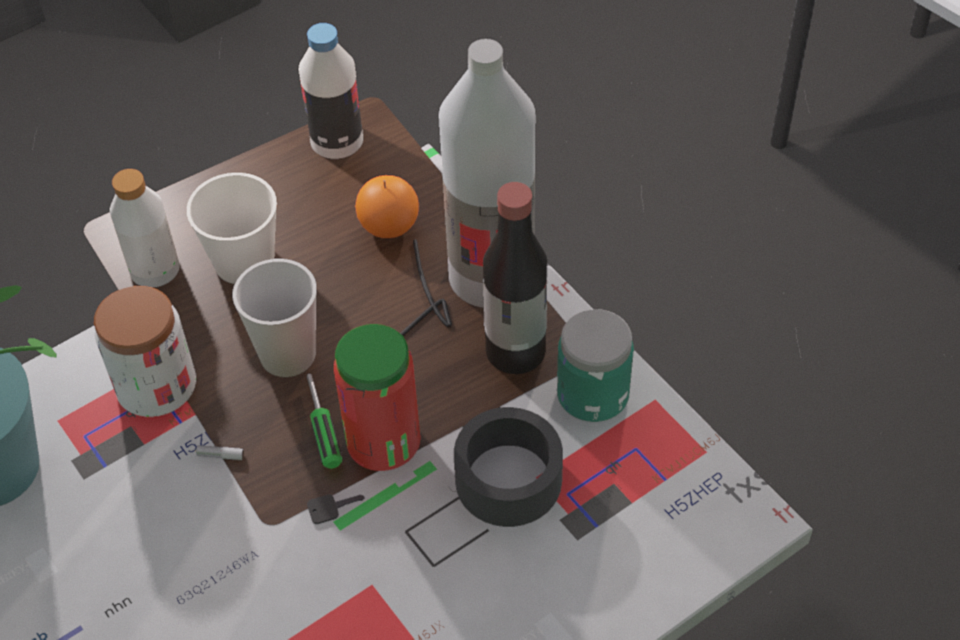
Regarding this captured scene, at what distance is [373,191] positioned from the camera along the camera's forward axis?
1.584 metres

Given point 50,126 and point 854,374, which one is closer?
point 854,374

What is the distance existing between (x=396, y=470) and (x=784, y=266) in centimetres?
113.2

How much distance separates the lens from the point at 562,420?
4.854 ft

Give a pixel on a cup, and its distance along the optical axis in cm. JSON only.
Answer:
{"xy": [234, 217], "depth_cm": 160.2}

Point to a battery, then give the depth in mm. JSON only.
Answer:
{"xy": [220, 452], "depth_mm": 1454}

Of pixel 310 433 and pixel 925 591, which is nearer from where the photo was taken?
pixel 310 433

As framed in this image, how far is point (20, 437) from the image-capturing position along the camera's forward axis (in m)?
1.376

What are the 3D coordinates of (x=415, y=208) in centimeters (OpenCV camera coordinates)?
(-6.7, -11.6, 159.7)

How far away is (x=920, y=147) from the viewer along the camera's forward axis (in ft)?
8.387

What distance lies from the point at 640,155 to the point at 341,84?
1035mm

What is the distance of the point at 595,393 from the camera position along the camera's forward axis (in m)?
1.432

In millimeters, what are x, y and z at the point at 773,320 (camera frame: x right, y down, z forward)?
(448, 1, 2347)

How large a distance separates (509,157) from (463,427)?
0.252 m

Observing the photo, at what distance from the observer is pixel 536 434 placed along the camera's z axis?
4.685ft

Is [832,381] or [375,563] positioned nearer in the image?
[375,563]

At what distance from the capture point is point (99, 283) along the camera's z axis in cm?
242.1

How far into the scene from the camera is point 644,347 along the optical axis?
2.322m

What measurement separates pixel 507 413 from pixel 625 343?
127mm
